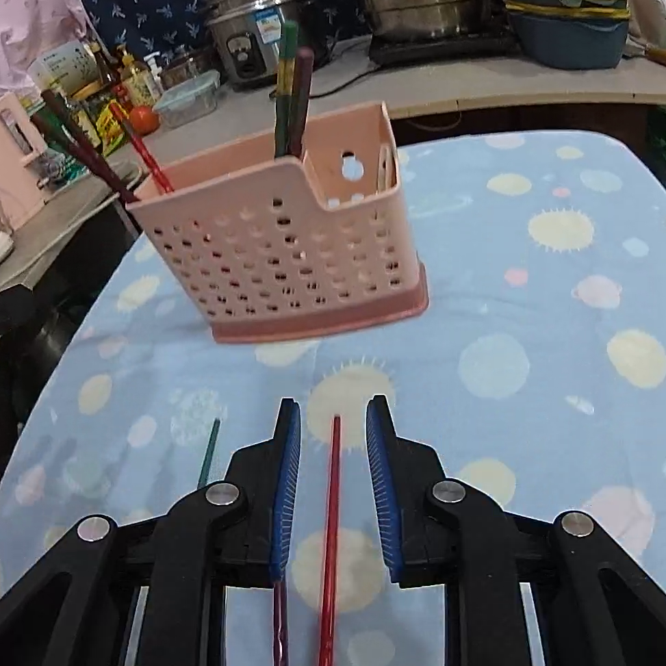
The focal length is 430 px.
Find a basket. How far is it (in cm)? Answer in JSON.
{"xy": [288, 248], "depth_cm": 27.5}
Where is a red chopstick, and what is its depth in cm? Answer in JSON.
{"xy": [326, 631], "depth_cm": 17.6}
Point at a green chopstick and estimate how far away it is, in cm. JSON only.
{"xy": [205, 470], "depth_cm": 27.1}
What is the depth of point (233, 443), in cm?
28.2
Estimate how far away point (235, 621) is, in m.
0.191
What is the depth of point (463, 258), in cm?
34.1
